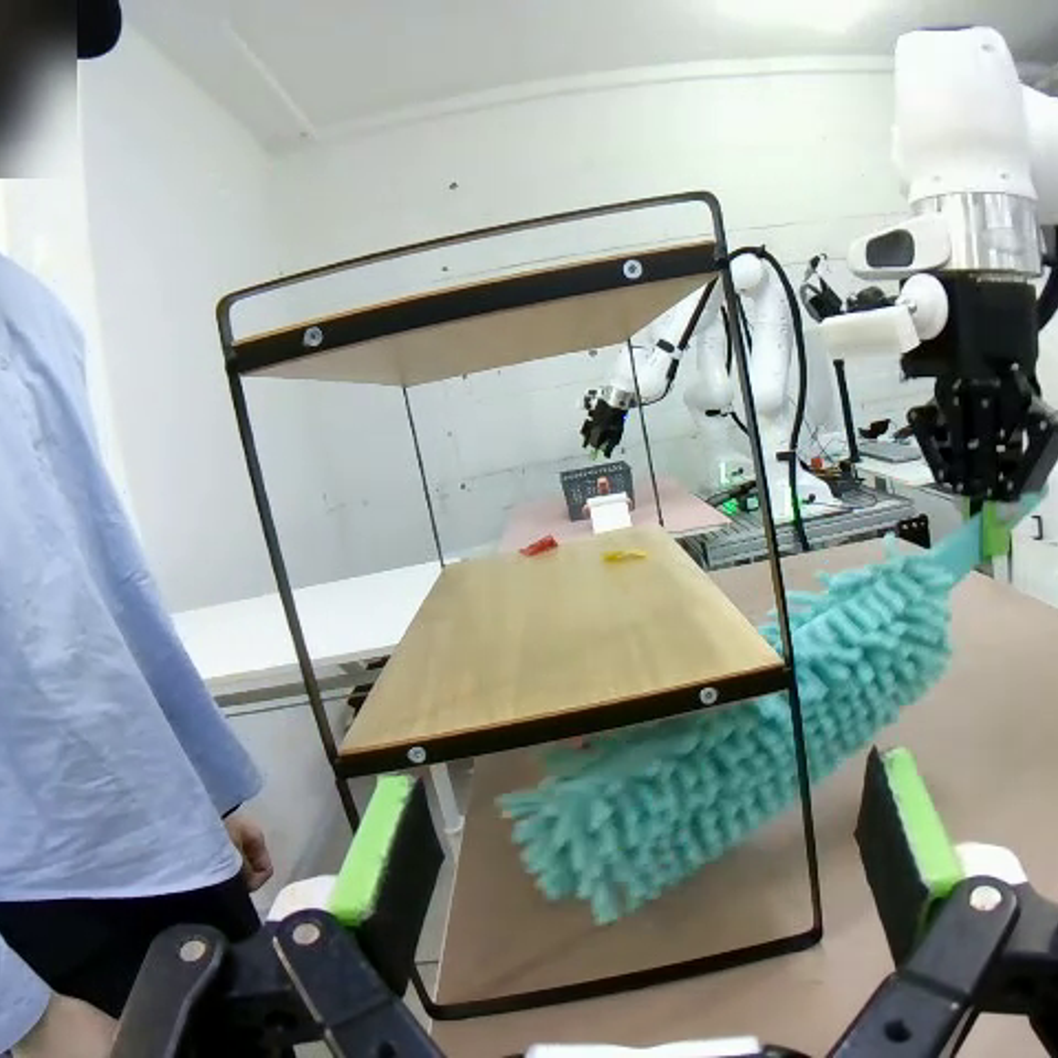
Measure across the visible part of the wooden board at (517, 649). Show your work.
Real span ≈ 19.3 cm
Edges: (381, 677), (733, 605)
Span in pixels = √((733 − 381)² + (677 − 605)²) = 359 px
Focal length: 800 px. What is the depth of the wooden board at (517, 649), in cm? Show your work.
Distance = focal length × real span ÷ span in pixels = 800 × 19.3 ÷ 359 = 43.0 cm
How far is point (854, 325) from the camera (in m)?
0.430
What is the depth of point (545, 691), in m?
0.356
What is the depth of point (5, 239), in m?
1.413
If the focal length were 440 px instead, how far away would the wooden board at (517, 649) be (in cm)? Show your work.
Distance = focal length × real span ÷ span in pixels = 440 × 19.3 ÷ 359 = 23.7 cm
